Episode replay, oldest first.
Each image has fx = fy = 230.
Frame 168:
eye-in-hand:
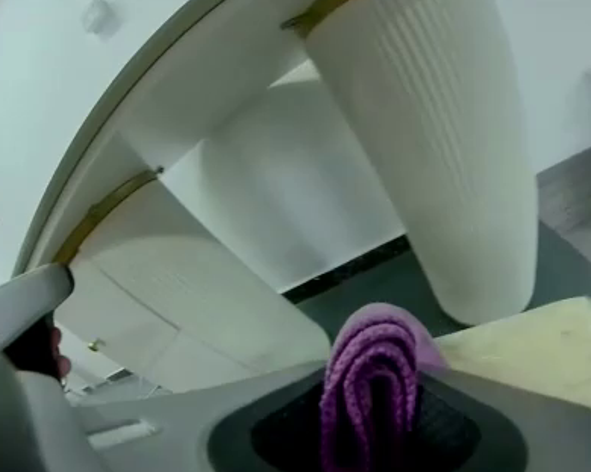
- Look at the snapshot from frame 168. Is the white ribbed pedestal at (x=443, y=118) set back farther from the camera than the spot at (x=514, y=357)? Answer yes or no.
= Yes
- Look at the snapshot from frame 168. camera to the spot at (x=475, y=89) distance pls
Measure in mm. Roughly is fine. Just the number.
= 169
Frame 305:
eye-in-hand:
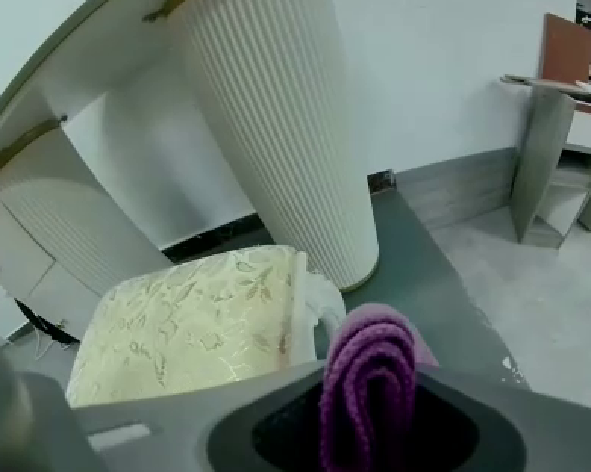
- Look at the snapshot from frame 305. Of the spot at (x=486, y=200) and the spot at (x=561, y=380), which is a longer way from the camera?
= spot at (x=486, y=200)
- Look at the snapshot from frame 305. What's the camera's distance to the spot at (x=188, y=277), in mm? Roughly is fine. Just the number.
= 252
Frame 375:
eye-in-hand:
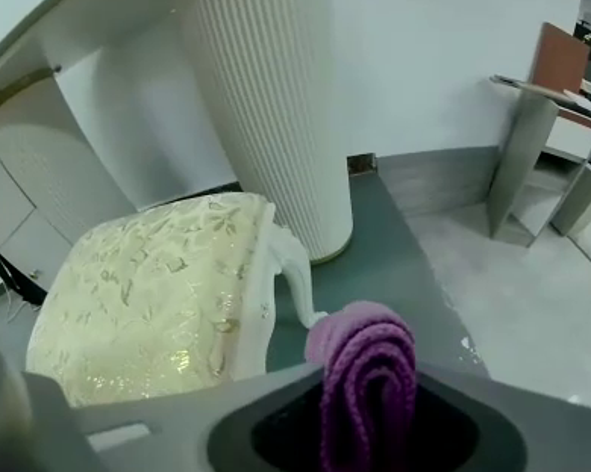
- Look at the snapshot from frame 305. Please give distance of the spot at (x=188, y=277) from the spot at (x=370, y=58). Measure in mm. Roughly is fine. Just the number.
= 789
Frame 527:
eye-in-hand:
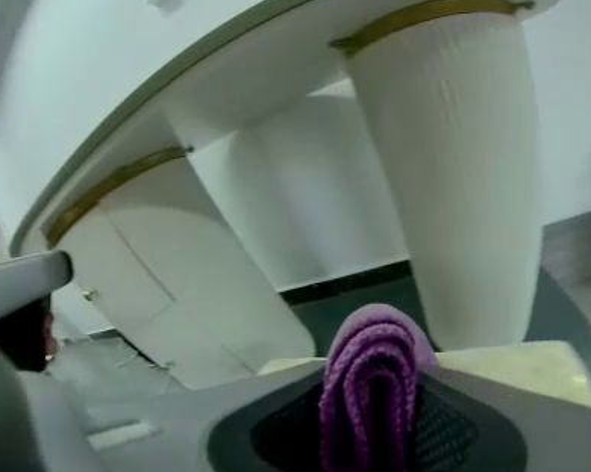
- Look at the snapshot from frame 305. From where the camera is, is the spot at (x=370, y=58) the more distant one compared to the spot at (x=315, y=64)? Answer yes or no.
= Yes
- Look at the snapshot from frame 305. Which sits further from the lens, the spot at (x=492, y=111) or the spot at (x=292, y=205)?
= spot at (x=492, y=111)
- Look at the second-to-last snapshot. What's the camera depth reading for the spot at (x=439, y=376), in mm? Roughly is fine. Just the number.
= 71
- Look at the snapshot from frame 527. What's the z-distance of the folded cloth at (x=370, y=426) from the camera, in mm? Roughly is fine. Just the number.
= 71
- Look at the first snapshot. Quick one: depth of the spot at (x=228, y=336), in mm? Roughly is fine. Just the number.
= 474
